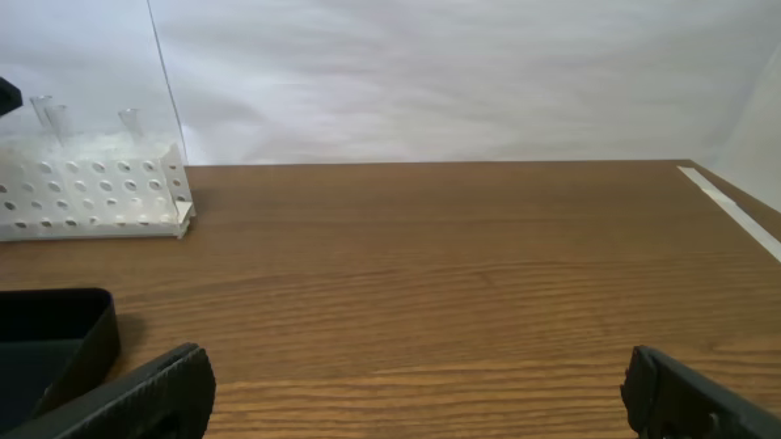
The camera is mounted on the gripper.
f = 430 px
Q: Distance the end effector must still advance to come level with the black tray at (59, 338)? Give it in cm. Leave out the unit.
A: 16.6
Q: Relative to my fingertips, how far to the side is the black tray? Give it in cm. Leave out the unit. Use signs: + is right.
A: -27.0
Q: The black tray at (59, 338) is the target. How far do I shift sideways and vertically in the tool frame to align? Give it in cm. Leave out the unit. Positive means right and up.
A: -27.0, -14.2
